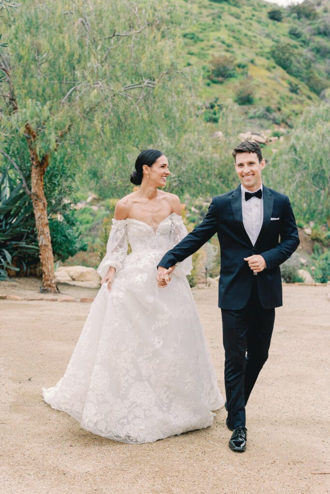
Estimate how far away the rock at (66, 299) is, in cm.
1064.8
